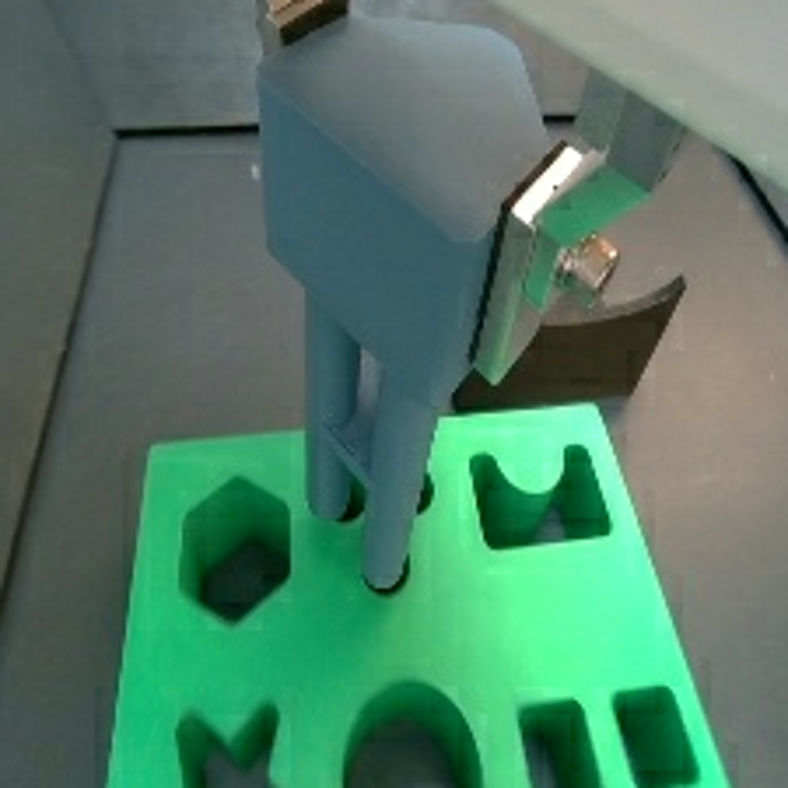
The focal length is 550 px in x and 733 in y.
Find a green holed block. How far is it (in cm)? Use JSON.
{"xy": [530, 611], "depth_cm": 23.3}
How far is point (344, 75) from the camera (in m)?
0.127
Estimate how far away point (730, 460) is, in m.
0.331
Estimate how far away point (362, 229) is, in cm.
12.3
